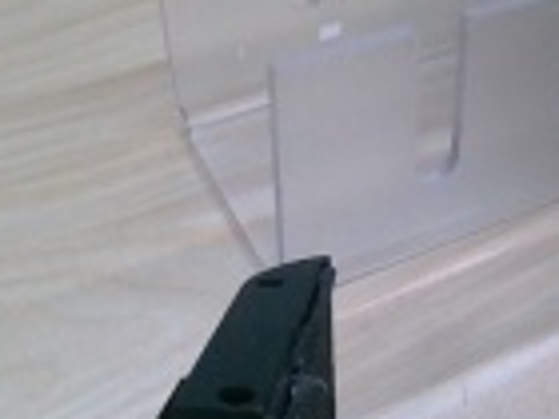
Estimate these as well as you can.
more remote of the spot at column 229, row 265 and the spot at column 217, row 353	the spot at column 229, row 265
the spot at column 141, row 381 camera distance	187 mm
the spot at column 553, row 369 depth estimate	183 mm
